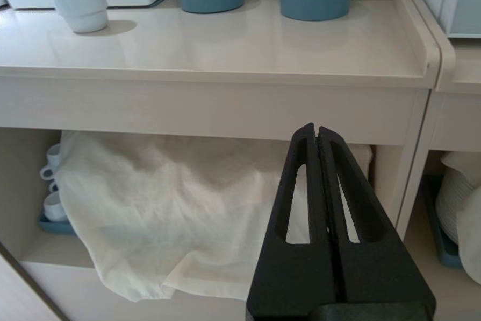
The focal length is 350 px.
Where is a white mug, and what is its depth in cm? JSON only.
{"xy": [48, 170], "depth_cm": 88.6}
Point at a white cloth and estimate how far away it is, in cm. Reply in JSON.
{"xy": [167, 195], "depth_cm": 76.1}
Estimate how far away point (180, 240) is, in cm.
82.6
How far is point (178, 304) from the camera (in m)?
0.858
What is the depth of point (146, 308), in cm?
89.8
